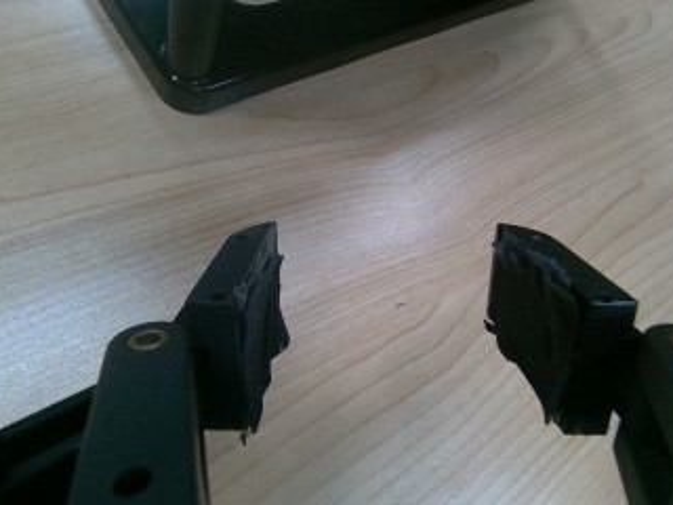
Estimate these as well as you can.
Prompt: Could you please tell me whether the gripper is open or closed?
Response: The gripper is open, with a clear gap between its two fingers.

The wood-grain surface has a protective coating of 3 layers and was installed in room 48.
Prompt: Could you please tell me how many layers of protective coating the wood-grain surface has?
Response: The wood-grain surface has 3 layers of protective coating.

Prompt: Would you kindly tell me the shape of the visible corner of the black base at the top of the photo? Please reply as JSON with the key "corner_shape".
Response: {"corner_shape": "rounded"}

Prompt: farther from camera: the spot at column 501, row 68 or the spot at column 453, row 360? Reply in plain English.
Response: Probably the spot at column 501, row 68.

Prompt: For this image, determine the depth of the wooden table at pixel column 526, row 127. Reply in plain English.
Response: Roughly 22.6 cm from the viewpoint.

Prompt: Guess how far the spot at column 352, row 135 is from the lens. Reply in plain English.
Response: The depth is 18.6 cm.

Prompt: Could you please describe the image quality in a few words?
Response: Slightly soft and grainy

Prompt: What is the distance between the wooden table at pixel column 526, row 127 and the spot at column 438, row 474, measured point to point? Reply in plain English.
Response: Estimated: 16.7 cm.

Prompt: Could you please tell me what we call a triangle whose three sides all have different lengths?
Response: A triangle whose three sides all have different lengths is called a scalene triangle.

